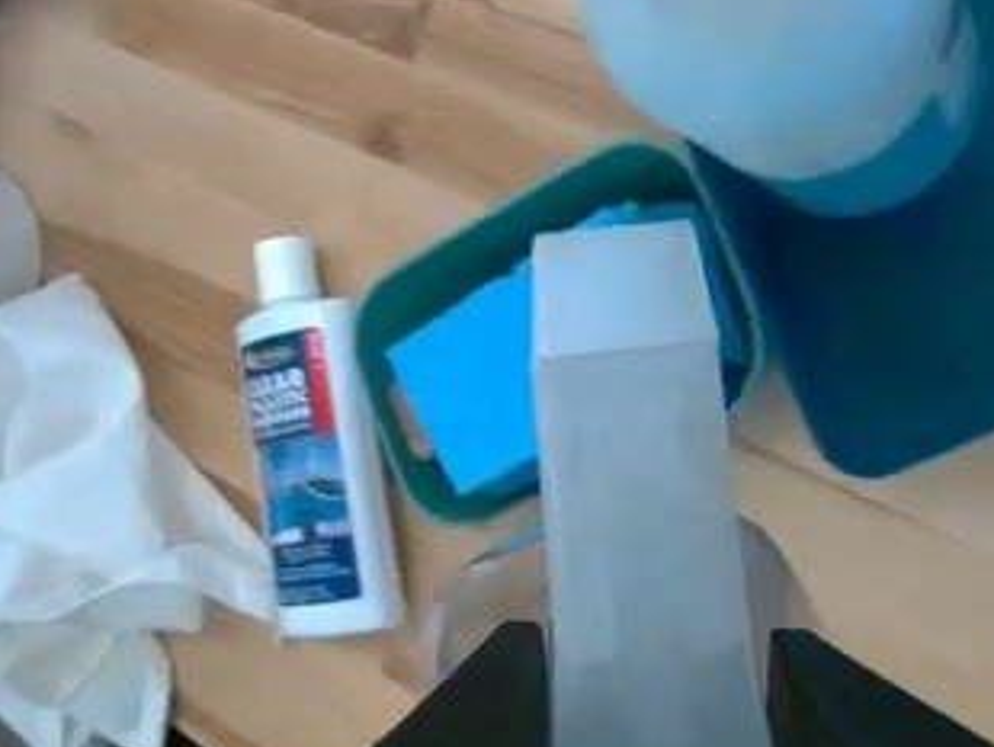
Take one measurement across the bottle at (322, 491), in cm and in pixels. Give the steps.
Actual size ~ 17.9 cm
Opposite edges: (287, 240), (343, 633)
Size in the image = sqrt((343 - 287)**2 + (633 - 240)**2) = 397 px
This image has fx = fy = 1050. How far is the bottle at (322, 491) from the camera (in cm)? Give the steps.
Depth = focal length * actual size / size in the image = 1050 * 17.9 / 397 = 47.3 cm
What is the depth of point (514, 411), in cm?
37.8
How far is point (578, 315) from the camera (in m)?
0.110
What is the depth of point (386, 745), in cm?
7.6
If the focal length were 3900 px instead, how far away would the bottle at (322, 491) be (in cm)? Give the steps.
Depth = focal length * actual size / size in the image = 3900 * 17.9 / 397 = 175.8 cm
